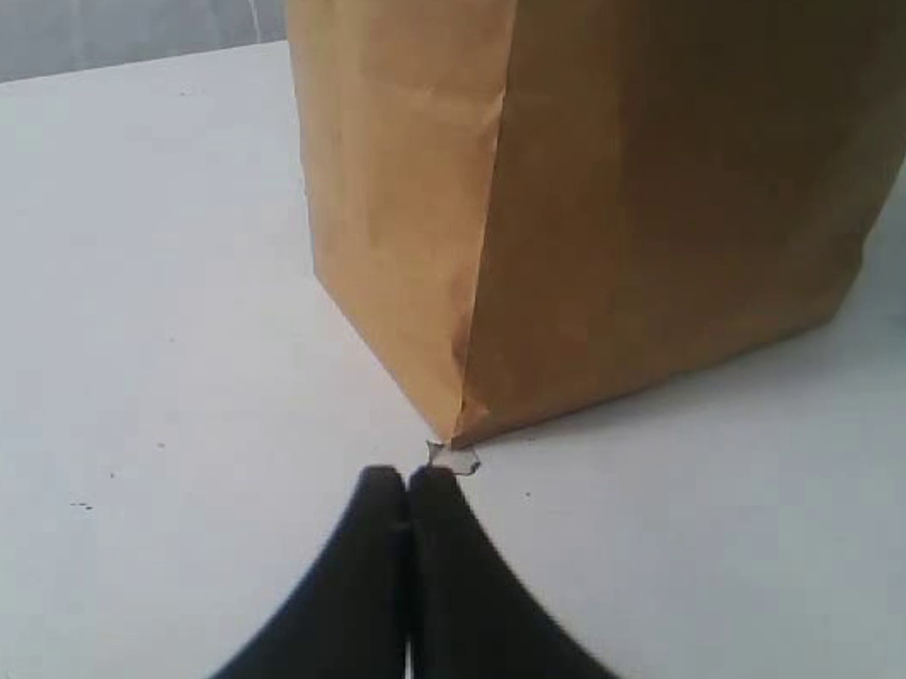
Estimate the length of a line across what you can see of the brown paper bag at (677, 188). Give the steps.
Actual span: about 22.8 cm
Edges: (309, 188), (888, 188)
Span in pixels = 888 - 309 = 579 px
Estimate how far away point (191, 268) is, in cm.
43.2
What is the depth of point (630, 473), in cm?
30.4
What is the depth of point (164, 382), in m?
0.359
